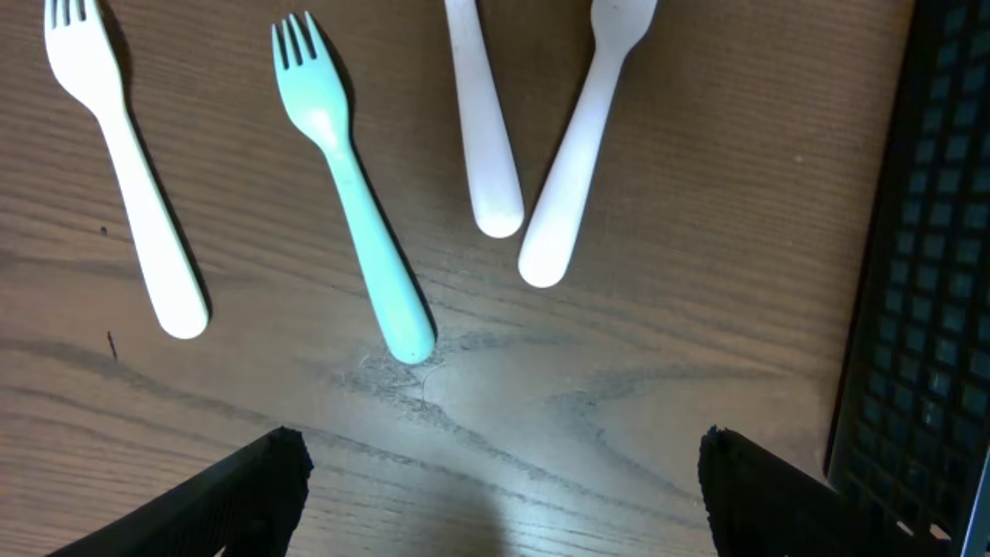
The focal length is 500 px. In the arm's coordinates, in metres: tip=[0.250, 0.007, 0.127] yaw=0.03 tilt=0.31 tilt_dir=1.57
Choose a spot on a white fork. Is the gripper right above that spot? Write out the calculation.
White fork: at (78, 44)
Going straight down, the gripper lands at: (493, 309)
Error right in the picture ≈ -0.173 m
Error up in the picture ≈ 0.111 m
Picture right, in the arm's axes = (cos(yaw), sin(yaw)) = (cos(0.03), sin(0.03)) = (1.000, 0.030)
Picture up, in the arm's axes = (-sin(yaw), cos(yaw)) = (-0.030, 1.000)
Move = error right × picture right + error up × picture up = -0.173 × (1.000, 0.030) + 0.111 × (-0.030, 1.000) = (-0.176, 0.106) m
Goal = tip + move = (0.250, 0.007) + (-0.176, 0.106) = (0.074, 0.113) m
Distance to move = √((-0.176)² + 0.106²) = 0.205 m
Lined up (within 0.02 m)? 0.205 ≥ 0.02, so no
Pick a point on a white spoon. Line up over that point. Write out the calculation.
White spoon: at (613, 25)
Going straight down, the gripper lands at: (493, 309)
Error right in the picture ≈ 0.048 m
Error up in the picture ≈ 0.123 m
Picture right, in the arm's axes = (cos(yaw), sin(yaw)) = (cos(0.03), sin(0.03)) = (1.000, 0.030)
Picture up, in the arm's axes = (-sin(yaw), cos(yaw)) = (-0.030, 1.000)
Move = error right × picture right + error up × picture up = 0.048 × (1.000, 0.030) + 0.123 × (-0.030, 1.000) = (0.044, 0.124) m
Goal = tip + move = (0.250, 0.007) + (0.044, 0.124) = (0.294, 0.131) m
Distance to move = √(0.044² + 0.124²) = 0.132 m
Lined up before the move (within 0.02 m)? 0.132 ≥ 0.02, so no
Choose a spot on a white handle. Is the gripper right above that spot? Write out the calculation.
White handle: at (492, 178)
Going straight down, the gripper lands at: (493, 309)
Error right in the picture ≈ -0.001 m
Error up in the picture ≈ 0.059 m
Picture right, in the arm's axes = (cos(yaw), sin(yaw)) = (cos(0.03), sin(0.03)) = (1.000, 0.030)
Picture up, in the arm's axes = (-sin(yaw), cos(yaw)) = (-0.030, 1.000)
Move = error right × picture right + error up × picture up = -0.001 × (1.000, 0.030) + 0.059 × (-0.030, 1.000) = (-0.003, 0.059) m
Goal = tip + move = (0.250, 0.007) + (-0.003, 0.059) = (0.247, 0.066) m
Distance to move = √((-0.003)² + 0.059²) = 0.059 m
Lined up (within 0.02 m)? 0.059 ≥ 0.02, so no
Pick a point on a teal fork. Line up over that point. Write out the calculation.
Teal fork: at (311, 90)
Going straight down, the gripper lands at: (493, 309)
Error right in the picture ≈ -0.076 m
Error up in the picture ≈ 0.094 m
Picture right, in the arm's axes = (cos(yaw), sin(yaw)) = (cos(0.03), sin(0.03)) = (1.000, 0.030)
Picture up, in the arm's axes = (-sin(yaw), cos(yaw)) = (-0.030, 1.000)
Move = error right × picture right + error up × picture up = -0.076 × (1.000, 0.030) + 0.094 × (-0.030, 1.000) = (-0.079, 0.092) m
Goal = tip + move = (0.250, 0.007) + (-0.079, 0.092) = (0.171, 0.099) m
Distance to move = √((-0.079)² + 0.092²) = 0.121 m
Lined up before the move (within 0.02 m)? 0.121 ≥ 0.02, so no
